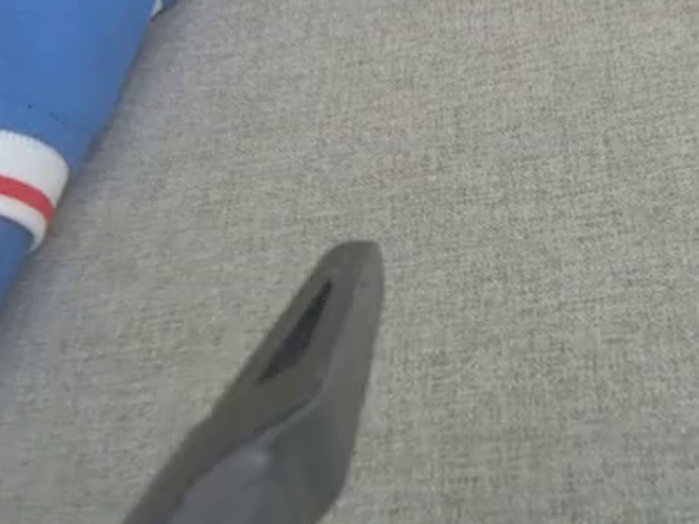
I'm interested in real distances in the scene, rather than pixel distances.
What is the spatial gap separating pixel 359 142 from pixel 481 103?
1.08 inches

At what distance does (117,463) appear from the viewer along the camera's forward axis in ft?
0.548

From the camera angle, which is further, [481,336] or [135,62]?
[135,62]

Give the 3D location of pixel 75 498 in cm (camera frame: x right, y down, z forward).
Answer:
(-4.6, 4.1, 16.7)

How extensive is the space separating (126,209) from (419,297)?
79mm

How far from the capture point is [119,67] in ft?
0.731

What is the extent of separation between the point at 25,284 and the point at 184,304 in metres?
0.043

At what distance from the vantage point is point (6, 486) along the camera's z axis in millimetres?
175

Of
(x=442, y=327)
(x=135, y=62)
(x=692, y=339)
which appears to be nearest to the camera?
(x=692, y=339)

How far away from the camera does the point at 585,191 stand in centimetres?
15.7

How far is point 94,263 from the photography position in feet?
0.652

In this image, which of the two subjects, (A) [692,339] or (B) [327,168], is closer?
(A) [692,339]

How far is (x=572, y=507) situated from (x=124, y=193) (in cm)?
12.7

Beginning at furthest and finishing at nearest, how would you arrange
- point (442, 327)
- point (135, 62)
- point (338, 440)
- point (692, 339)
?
point (135, 62), point (442, 327), point (692, 339), point (338, 440)

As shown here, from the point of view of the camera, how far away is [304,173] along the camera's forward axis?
0.190 metres

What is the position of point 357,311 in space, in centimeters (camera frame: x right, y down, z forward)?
(0.1, 0.5, 9.7)

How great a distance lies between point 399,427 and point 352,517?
1.5cm

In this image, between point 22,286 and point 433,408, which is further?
point 22,286

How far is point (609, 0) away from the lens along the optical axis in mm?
183

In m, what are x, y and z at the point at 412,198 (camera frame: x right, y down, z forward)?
(0.013, -0.013, 0.173)

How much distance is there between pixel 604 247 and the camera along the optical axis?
0.486 feet

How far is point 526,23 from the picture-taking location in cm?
18.9
